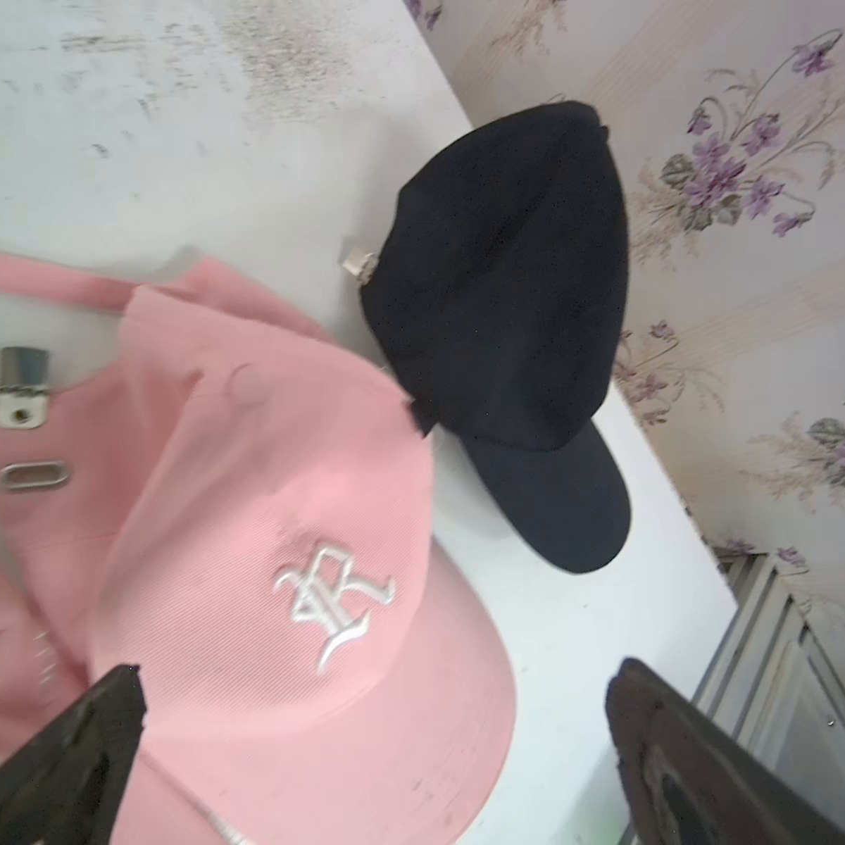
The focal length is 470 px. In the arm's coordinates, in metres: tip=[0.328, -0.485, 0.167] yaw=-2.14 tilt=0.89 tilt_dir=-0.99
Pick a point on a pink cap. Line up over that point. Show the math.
Pink cap: at (230, 555)
Going straight down, the gripper lands at: (256, 636)
Gap right in the image ≈ -0.013 m
Gap up in the image ≈ 0.028 m
Image right, in the arm's axes = (cos(yaw), sin(yaw)) = (cos(-2.14), sin(-2.14)) = (-0.539, -0.842)
Image up, in the arm's axes = (-sin(yaw), cos(yaw)) = (0.842, -0.539)
Move = gap right * image right + gap up * image up = -0.013 * (-0.539, -0.842) + 0.028 * (0.842, -0.539) = (0.031, -0.004) m
Target = tip + move = (0.328, -0.485) + (0.031, -0.004) = (0.359, -0.489) m
Length of the move = sqrt(0.031^2 + (-0.004)^2) = 0.031 m
Lined up to begin with (within 0.02 m)? 0.031 >= 0.02, so no
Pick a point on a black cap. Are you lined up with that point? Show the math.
Black cap: at (493, 297)
Going straight down, the gripper lands at: (256, 636)
Gap right in the image ≈ 0.109 m
Gap up in the image ≈ 0.158 m
Image right, in the arm's axes = (cos(yaw), sin(yaw)) = (cos(-2.14), sin(-2.14)) = (-0.539, -0.842)
Image up, in the arm's axes = (-sin(yaw), cos(yaw)) = (0.842, -0.539)
Move = gap right * image right + gap up * image up = 0.109 * (-0.539, -0.842) + 0.158 * (0.842, -0.539) = (0.074, -0.177) m
Target = tip + move = (0.328, -0.485) + (0.074, -0.177) = (0.402, -0.662) m
Length of the move = sqrt(0.074^2 + (-0.177)^2) = 0.192 m
Lined up (within 0.02 m)? 0.192 >= 0.02, so no
